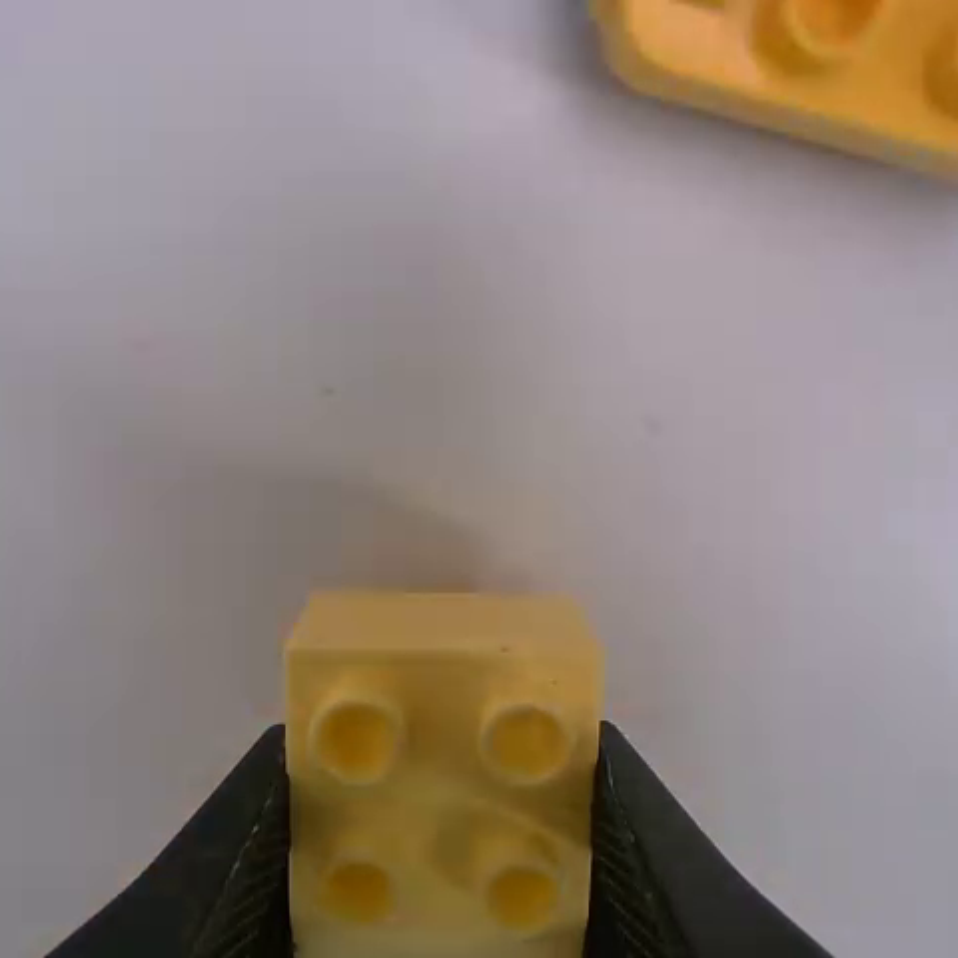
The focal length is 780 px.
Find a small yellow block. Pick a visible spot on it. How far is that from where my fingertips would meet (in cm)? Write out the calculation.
Where the fingertips would meet: at (426, 769), depth: about 9.5 cm
Small yellow block: at (442, 713), depth: about 7.8 cm
Ahead = object depth - fingertip depth = 7.8 - 9.5 = -1.7 cm
Right of the fingertips: about 0.1 cm
Down from the fingertips: about -1.2 cm
Straight-line distance = sqrt(ahead^2 + right^2 + down^2) = sqrt((-1.7)^2 + 0.1^2 + (-1.2)^2) = 2.1 cm
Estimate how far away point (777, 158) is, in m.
0.093
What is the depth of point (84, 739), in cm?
11.7
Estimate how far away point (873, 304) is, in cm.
9.7
